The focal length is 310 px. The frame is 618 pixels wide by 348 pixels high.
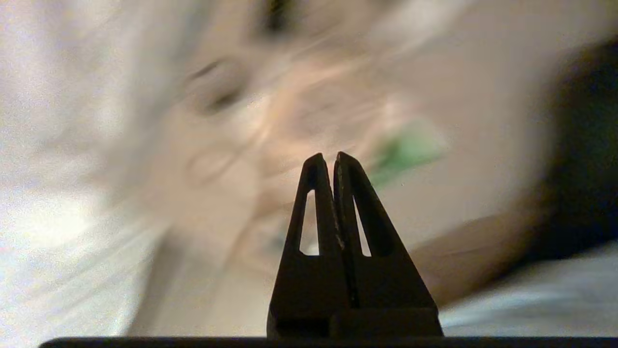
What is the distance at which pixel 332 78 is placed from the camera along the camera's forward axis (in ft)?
1.212
